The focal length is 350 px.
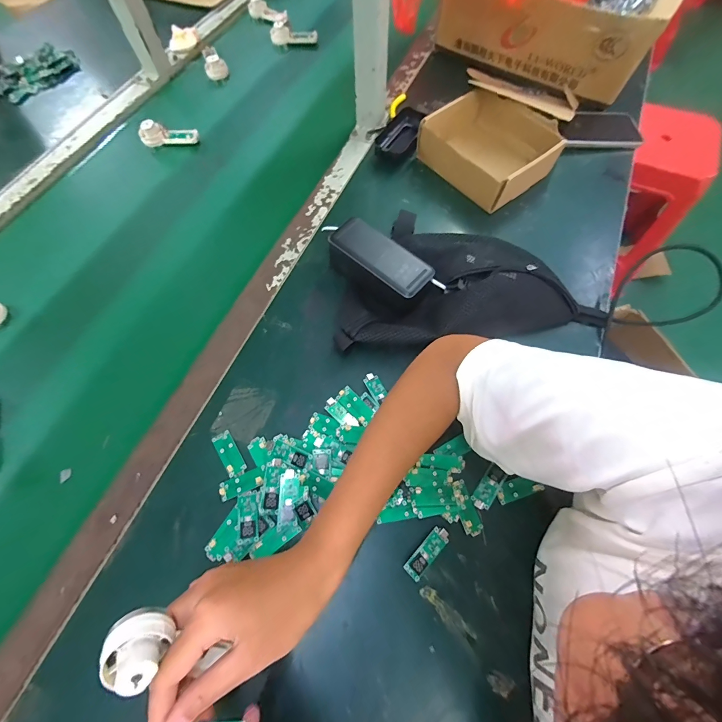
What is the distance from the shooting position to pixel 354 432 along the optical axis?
1.225 ft

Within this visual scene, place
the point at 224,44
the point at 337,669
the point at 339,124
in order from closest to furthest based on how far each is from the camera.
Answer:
1. the point at 337,669
2. the point at 339,124
3. the point at 224,44

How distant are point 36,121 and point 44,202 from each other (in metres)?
0.21

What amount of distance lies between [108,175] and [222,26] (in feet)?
1.45

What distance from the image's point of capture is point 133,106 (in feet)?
2.04

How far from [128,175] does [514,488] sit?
0.72 meters

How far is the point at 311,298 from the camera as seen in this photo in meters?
0.45

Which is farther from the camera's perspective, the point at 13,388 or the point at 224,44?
the point at 224,44

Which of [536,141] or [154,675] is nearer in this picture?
[154,675]

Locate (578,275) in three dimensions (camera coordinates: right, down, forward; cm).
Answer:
(29.6, -11.6, 47.4)

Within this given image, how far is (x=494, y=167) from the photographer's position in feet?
1.93

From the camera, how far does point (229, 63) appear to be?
688 mm

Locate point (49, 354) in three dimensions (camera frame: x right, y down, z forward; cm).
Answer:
(-39.7, -0.8, 44.4)

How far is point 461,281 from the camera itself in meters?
0.41

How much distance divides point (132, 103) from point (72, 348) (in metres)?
0.48

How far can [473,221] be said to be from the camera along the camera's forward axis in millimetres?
508

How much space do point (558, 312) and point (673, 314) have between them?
126.4 cm

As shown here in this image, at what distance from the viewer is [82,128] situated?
0.59 meters

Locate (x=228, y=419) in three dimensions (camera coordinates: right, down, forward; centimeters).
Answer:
(-14.7, 6.5, 38.8)

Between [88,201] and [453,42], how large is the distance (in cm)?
68.7

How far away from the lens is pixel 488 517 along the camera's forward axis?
34.3 centimetres

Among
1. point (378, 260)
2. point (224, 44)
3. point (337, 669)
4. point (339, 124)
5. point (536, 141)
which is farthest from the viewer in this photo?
point (224, 44)

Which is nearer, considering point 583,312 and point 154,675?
point 154,675
